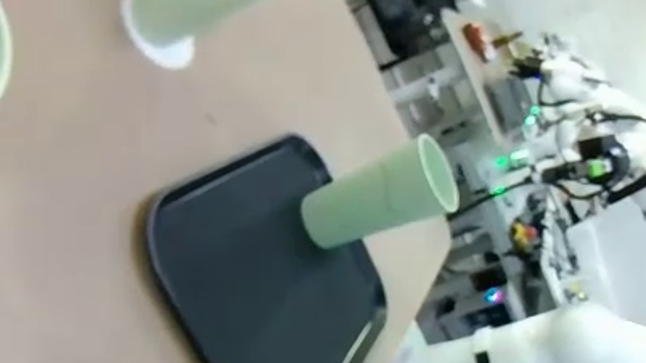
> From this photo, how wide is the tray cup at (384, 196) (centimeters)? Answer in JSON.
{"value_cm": 7.2}
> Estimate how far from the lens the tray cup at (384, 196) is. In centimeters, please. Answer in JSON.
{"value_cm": 60.2}
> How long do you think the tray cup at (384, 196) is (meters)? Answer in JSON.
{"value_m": 0.176}
